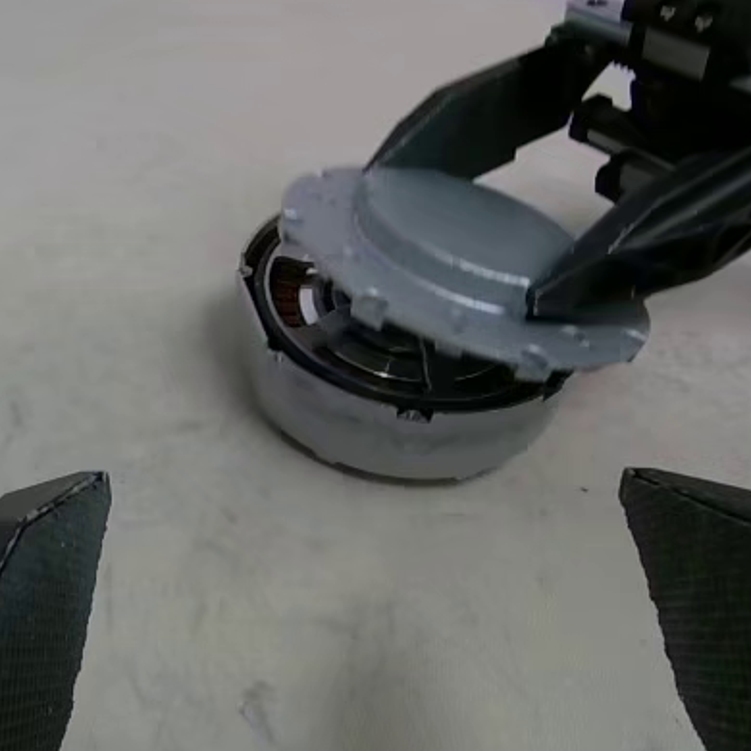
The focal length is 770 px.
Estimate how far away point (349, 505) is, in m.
0.195
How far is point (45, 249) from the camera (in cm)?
24.3
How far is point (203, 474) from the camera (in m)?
0.193
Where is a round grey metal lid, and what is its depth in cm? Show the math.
Location: (438, 255)
Opposite edges: (283, 208), (648, 330)
Apparent size = √((648 - 283)² + (330 - 208)²) = 385 px
Actual size ≈ 8.6 cm
Depth = focal length · actual size / apparent size = 770 · 8.6 / 385 = 17.2 cm
